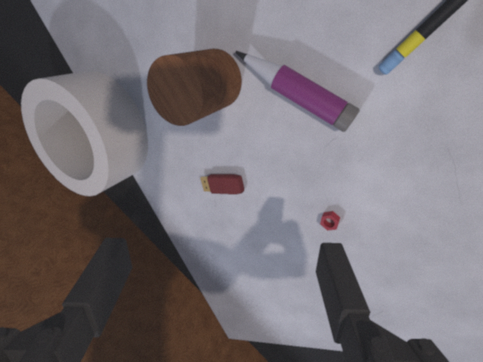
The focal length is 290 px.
Operator: Operator question: is the cylinder on the right of the gripper?
Options: No | Yes
Robot: No
Operator: Is the gripper's aim off the plug by no more than 1 cm?
Options: Yes | No
Robot: No
Operator: Is the roll of tape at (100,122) on the left or right of the gripper as seen in the photo?
Options: right | left
Robot: left
Operator: Which ways, and how much each, should the gripper shift so its fingertips land on the marker at (304,92)?
Options: right by 4.6 cm, down by 6.1 cm, forward by 7.7 cm | right by 4.6 cm, up by 6.1 cm, forward by 7.7 cm | left by 4.6 cm, down by 6.1 cm, forward by 7.7 cm | left by 4.6 cm, up by 6.1 cm, forward by 7.7 cm
Robot: right by 4.6 cm, up by 6.1 cm, forward by 7.7 cm
